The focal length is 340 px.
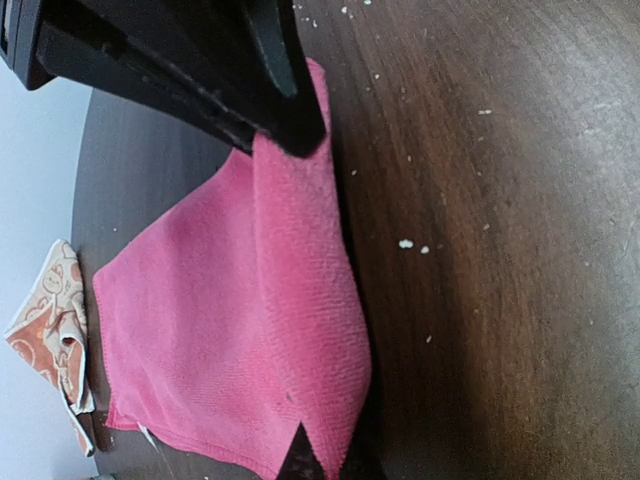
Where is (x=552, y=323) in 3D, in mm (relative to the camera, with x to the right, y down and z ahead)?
(63, 21, 79)

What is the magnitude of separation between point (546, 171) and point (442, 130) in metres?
0.037

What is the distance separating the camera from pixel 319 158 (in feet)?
0.304

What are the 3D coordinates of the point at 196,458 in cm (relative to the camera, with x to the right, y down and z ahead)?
(-8.7, 13.7, 18.1)

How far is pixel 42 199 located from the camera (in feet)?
1.482

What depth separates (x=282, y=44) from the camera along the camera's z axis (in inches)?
3.07

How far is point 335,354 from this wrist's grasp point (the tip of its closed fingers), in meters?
0.029

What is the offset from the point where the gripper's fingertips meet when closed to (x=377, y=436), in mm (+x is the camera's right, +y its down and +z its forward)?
(16, 14, 15)

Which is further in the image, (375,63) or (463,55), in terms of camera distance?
(375,63)

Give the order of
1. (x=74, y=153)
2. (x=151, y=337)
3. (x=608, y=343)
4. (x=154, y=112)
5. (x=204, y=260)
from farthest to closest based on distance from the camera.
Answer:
1. (x=74, y=153)
2. (x=154, y=112)
3. (x=151, y=337)
4. (x=204, y=260)
5. (x=608, y=343)

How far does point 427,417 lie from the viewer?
9.9 centimetres

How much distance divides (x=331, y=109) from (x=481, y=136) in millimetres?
66

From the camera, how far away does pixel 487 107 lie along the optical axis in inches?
3.73

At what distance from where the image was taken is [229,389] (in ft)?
0.469

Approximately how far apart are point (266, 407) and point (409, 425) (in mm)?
61

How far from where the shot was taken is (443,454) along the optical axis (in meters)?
0.093

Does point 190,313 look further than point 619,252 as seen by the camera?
Yes

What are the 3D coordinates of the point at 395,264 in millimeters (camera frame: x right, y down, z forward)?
(22, 5, 111)

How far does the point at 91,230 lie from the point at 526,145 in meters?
0.472

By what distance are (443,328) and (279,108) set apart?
0.079 metres

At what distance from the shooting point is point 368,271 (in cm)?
11.8

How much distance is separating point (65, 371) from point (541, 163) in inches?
20.86

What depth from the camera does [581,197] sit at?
7.6cm

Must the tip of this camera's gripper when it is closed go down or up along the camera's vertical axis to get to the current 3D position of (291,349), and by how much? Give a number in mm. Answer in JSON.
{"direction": "up", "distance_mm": 29}

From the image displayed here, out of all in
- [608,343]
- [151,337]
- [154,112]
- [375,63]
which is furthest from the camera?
[154,112]

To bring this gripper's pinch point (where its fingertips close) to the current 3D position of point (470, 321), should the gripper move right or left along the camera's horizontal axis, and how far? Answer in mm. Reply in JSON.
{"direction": "right", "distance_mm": 42}

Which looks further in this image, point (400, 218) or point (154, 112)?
point (154, 112)
